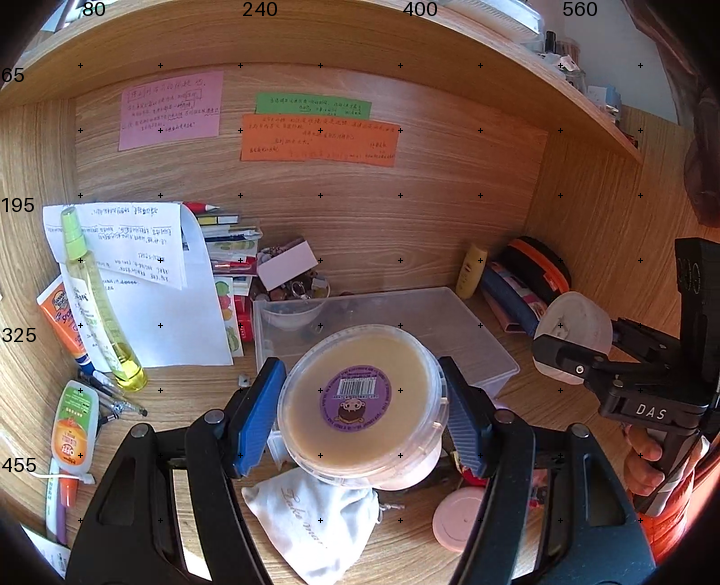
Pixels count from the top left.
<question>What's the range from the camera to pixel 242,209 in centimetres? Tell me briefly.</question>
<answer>Somewhere near 33.5 cm.</answer>
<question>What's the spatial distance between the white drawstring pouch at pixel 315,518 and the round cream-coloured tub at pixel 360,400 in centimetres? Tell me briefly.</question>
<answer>About 12.8 cm apart.</answer>
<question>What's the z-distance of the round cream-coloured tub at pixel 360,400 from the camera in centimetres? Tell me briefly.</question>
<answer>Around 10.3 cm.</answer>
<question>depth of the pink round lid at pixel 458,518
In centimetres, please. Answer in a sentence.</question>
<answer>I'd say 15.2 cm.</answer>
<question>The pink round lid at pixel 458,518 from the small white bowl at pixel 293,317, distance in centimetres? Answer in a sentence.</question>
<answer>It's about 27.5 cm.</answer>
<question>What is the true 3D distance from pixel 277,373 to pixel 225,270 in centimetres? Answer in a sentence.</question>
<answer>That's roughly 18.3 cm.</answer>
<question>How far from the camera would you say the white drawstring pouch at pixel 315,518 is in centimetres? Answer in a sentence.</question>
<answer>The camera is 14.4 cm from the white drawstring pouch at pixel 315,518.</answer>
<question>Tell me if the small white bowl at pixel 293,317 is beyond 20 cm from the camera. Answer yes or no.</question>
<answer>Yes.</answer>
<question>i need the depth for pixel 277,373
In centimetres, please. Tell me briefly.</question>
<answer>Depth: 10.7 cm.</answer>
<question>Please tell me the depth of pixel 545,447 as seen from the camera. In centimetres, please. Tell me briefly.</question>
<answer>Maybe 6.1 cm.</answer>
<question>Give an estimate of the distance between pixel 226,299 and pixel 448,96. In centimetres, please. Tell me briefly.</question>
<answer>Roughly 40.6 cm in a straight line.</answer>
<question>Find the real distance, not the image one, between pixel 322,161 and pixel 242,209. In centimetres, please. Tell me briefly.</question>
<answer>Around 12.4 cm.</answer>
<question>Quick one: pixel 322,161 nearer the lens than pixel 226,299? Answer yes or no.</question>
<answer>No.</answer>
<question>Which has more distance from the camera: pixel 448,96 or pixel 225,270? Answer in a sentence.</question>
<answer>My answer is pixel 448,96.</answer>
